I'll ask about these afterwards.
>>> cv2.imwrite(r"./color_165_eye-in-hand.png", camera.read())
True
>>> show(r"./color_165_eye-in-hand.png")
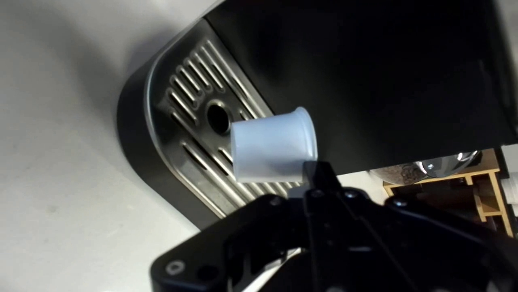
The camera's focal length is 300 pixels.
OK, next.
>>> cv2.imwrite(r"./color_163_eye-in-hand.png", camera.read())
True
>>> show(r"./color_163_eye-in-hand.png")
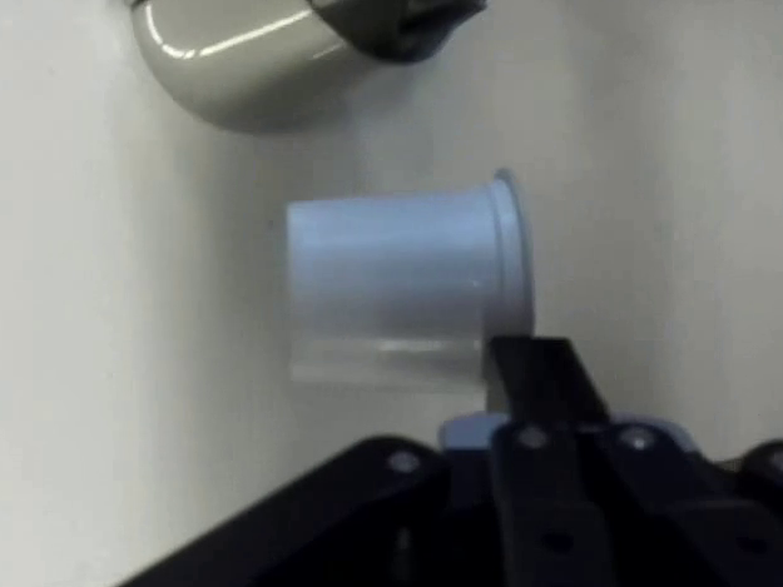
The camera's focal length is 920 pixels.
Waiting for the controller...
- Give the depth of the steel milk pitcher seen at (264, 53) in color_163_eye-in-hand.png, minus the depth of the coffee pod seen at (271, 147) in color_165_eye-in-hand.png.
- 9.1 centimeters
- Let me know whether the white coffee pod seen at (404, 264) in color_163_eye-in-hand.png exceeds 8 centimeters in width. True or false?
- false
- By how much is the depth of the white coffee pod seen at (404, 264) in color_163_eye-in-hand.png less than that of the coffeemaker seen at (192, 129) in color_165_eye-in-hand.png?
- 2.7 centimeters
